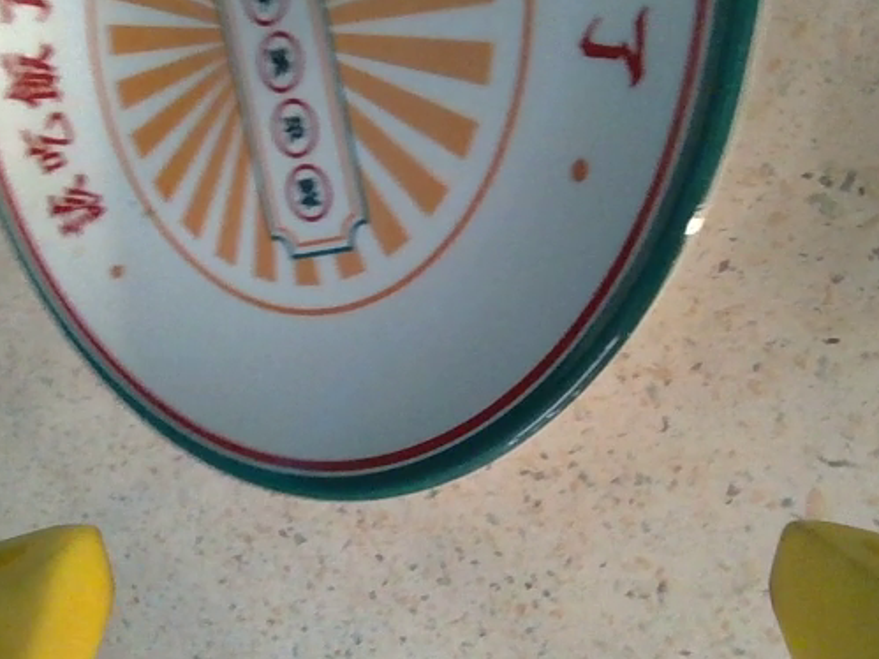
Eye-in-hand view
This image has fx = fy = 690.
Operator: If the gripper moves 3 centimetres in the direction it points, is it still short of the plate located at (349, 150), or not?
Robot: yes
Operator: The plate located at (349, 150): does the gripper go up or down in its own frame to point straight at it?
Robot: up
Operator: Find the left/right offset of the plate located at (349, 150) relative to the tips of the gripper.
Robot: left by 1.9 centimetres
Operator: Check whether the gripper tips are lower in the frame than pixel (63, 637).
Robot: no
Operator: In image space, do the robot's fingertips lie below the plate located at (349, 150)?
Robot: yes
